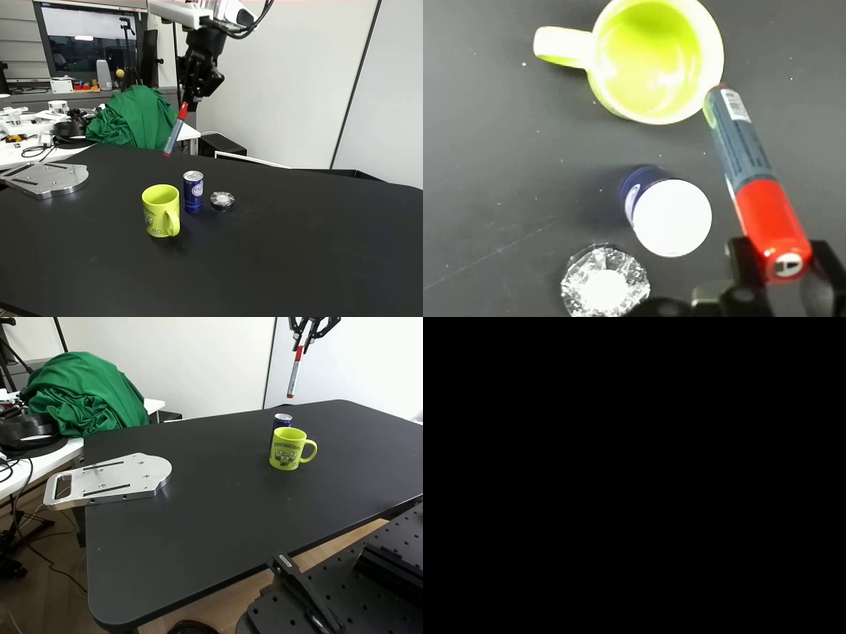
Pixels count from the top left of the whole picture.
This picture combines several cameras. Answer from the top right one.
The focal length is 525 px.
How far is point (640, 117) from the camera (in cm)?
33.8
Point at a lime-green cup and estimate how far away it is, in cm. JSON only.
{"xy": [655, 61], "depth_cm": 37.6}
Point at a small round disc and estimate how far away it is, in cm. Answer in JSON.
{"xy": [606, 287], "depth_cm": 43.8}
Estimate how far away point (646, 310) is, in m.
0.120
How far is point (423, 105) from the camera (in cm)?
39.8
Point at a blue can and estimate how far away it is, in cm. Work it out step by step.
Location: (671, 216)
Edges: (645, 247), (680, 179)
Span in pixels = √((680 − 645)² + (247 − 179)²) = 76 px
Physical span ≈ 5.1 cm
Distance from the camera = focal length × physical span ÷ span in pixels = 525 × 5.1 ÷ 76 = 35.2 cm
